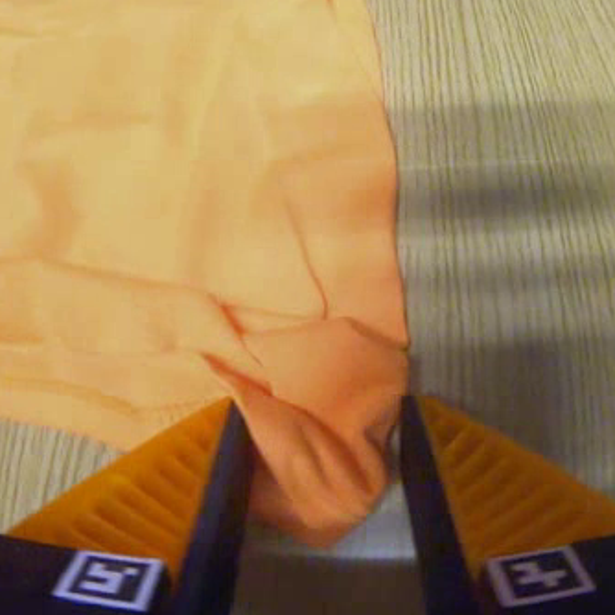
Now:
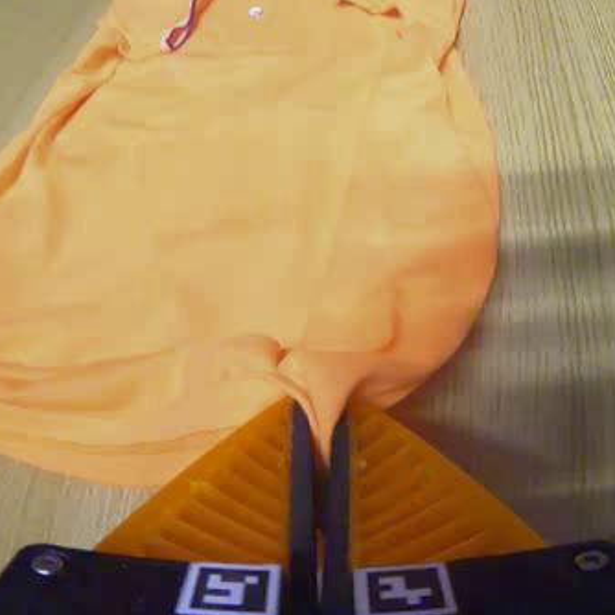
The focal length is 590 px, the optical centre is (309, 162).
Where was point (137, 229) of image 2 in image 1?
[2, 127]
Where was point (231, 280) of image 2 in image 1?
[87, 171]
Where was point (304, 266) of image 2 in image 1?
[163, 153]
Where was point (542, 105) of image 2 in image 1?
[430, 3]
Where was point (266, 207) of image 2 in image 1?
[131, 99]
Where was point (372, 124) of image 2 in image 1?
[249, 18]
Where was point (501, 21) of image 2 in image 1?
out of view
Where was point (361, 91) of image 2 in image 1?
out of view
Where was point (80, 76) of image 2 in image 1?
out of view
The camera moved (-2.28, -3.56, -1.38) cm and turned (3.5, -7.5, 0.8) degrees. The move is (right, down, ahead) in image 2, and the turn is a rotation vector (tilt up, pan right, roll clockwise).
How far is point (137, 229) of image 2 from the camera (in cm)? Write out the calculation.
Match in image 1: (2, 127)
Lens distortion: too large to triangulate
Depth by eye ≈ 26.2 cm
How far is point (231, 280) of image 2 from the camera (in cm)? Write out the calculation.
Match in image 1: (87, 171)
Lens distortion: too large to triangulate
Depth by eye ≈ 22.9 cm
